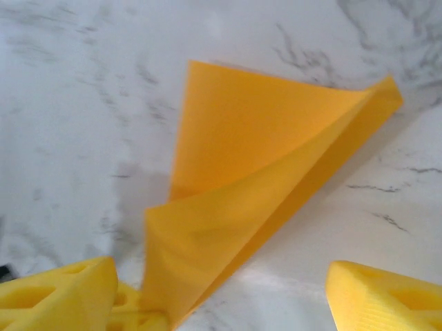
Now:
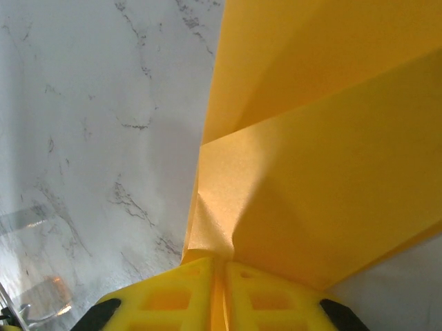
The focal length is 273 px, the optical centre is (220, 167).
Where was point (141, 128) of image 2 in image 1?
[123, 177]
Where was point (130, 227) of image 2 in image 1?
[114, 248]
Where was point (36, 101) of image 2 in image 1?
[24, 160]
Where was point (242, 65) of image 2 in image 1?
[185, 142]
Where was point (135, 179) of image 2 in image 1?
[118, 212]
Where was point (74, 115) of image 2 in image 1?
[65, 170]
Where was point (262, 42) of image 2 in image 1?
[194, 131]
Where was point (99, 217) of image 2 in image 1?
[85, 246]
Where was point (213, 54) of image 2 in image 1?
[169, 134]
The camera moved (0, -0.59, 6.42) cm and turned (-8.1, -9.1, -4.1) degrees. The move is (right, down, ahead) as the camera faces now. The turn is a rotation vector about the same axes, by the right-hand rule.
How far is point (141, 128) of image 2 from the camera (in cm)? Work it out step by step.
In image 1: (123, 177)
Lens distortion: small
Without the rotation = (123, 177) rotated by (8.1, 9.1, 4.1) degrees = (170, 133)
Shift in x = 170 − 141 = 29 px
Pixels from centre = 170 − 220 = -50 px
Depth = (focal length × move right − pixels from centre × move ahead) / shift = (273 × 0 − (-50) × 6.42) / 29 = (0 − (-321)) / 29 = 321 / 29 = 11.1 cm
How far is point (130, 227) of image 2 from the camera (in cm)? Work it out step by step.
In image 1: (114, 248)
Lens distortion: small
Without the rotation = (114, 248) rotated by (8.1, 9.1, 4.1) degrees = (160, 199)
Shift in x = 160 − 130 = 30 px
Pixels from centre = 160 − 220 = -60 px
Depth = (focal length × move right − pixels from centre × move ahead) / shift = (273 × 0 − (-60) × 6.42) / 30 = (0 − (-385.2)) / 30 = 385.2 / 30 = 12.8 cm
